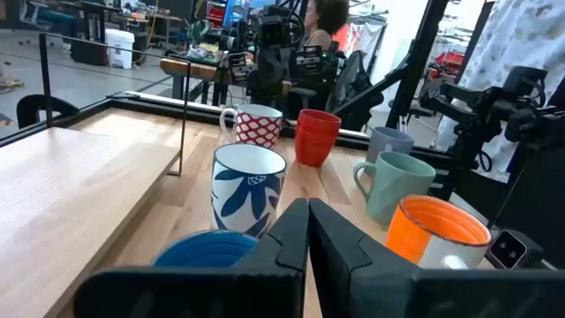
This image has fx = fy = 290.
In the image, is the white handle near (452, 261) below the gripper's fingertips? Yes.
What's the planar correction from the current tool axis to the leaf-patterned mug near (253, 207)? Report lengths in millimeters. Left: 44 mm; down: 97 mm.
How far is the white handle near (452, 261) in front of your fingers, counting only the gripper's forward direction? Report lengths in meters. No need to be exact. 0.11 m.
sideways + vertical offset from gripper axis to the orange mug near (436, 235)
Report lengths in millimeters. Right: 127 mm; down: 95 mm.
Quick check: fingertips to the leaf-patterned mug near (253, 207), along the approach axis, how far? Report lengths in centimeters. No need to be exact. 18 cm.
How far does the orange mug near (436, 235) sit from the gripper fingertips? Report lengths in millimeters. 201 mm.
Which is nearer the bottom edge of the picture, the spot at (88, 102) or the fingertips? The fingertips.
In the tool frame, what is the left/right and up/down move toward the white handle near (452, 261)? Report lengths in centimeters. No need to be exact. Right: 14 cm; down: 11 cm.
